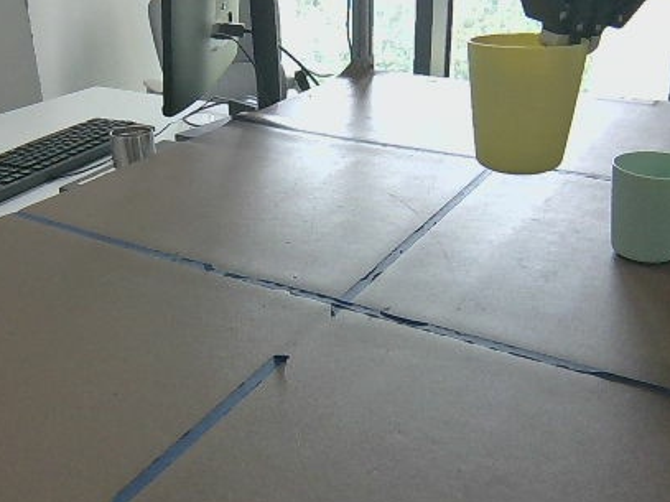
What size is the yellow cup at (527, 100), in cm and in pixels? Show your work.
Actual size ≈ 9.4 cm
Opposite edges: (527, 35), (527, 173)
Size in the image = 173 - 35 = 138 px
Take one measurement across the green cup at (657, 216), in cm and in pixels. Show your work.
Actual size ≈ 10.2 cm
Opposite edges: (655, 263), (660, 152)
Size in the image = √((660 - 655)² + (263 - 152)²) = 111 px
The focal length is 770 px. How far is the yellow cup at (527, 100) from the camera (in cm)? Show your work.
Distance from the camera = focal length · actual size / size in the image = 770 · 9.4 / 138 = 52.4 cm
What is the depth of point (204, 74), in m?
1.106
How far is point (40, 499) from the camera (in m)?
0.426
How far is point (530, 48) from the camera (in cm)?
48.4
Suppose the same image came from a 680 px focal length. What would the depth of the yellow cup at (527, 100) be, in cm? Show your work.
Distance from the camera = focal length · actual size / size in the image = 680 · 9.4 / 138 = 46.3 cm
